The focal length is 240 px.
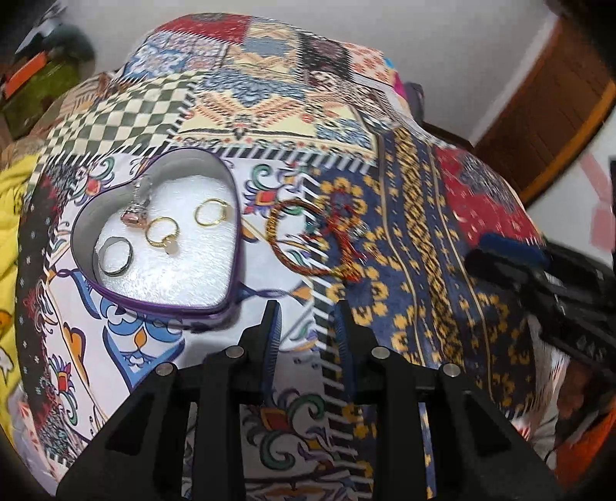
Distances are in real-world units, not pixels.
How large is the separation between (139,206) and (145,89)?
164 mm

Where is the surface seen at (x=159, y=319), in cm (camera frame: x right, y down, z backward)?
(-7.8, 3.7, -10.2)

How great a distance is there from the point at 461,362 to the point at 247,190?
0.676 ft

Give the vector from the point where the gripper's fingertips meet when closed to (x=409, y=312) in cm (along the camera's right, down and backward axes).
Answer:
(6.6, 0.7, -1.1)

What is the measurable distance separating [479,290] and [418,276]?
0.064 metres

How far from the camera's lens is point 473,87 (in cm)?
116.5

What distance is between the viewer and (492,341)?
135mm

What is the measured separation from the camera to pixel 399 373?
0.218ft

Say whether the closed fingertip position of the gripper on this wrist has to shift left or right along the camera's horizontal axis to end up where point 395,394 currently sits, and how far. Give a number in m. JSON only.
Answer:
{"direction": "right", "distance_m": 0.026}

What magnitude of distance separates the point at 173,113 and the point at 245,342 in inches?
7.84

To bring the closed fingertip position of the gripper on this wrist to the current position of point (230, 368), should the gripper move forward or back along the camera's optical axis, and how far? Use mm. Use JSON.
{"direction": "back", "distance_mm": 61}

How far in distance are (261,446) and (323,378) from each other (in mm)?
50

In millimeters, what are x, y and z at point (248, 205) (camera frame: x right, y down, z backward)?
(-41, -29, -156)

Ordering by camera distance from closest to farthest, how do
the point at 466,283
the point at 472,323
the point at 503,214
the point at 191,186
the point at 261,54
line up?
the point at 191,186
the point at 472,323
the point at 466,283
the point at 503,214
the point at 261,54

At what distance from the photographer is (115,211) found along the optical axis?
0.099 m

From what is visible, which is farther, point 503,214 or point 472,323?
point 503,214

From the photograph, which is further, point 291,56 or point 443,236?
point 291,56

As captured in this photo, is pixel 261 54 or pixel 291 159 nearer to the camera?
pixel 291 159

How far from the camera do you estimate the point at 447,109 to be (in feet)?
4.592

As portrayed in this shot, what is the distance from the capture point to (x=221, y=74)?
0.200 m

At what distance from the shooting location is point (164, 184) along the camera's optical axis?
0.116 metres

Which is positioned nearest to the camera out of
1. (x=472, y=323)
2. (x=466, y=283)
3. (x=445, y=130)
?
(x=472, y=323)

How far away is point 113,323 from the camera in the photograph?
0.090 metres

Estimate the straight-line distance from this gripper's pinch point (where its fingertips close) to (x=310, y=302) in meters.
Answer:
0.006

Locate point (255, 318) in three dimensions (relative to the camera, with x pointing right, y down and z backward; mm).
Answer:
(-29, 38, -121)

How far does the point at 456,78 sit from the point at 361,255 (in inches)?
73.87

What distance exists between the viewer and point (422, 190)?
208mm
